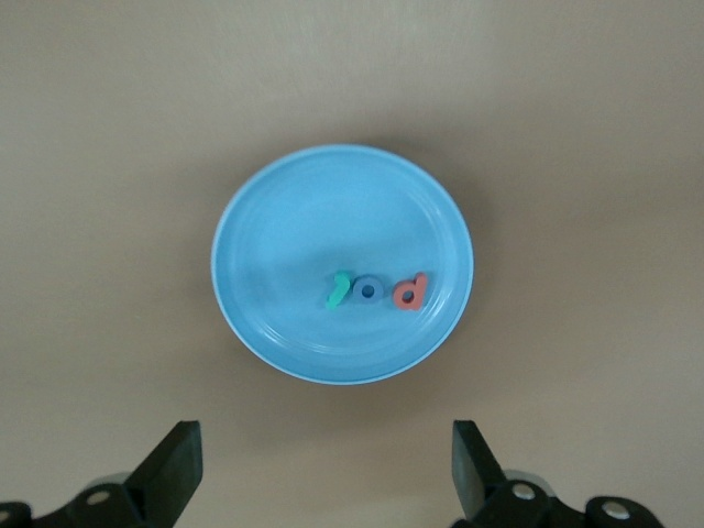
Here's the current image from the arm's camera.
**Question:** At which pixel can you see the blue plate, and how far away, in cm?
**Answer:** <297, 227>, 33.0 cm

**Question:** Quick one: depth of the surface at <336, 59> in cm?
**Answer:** Approx. 29.1 cm

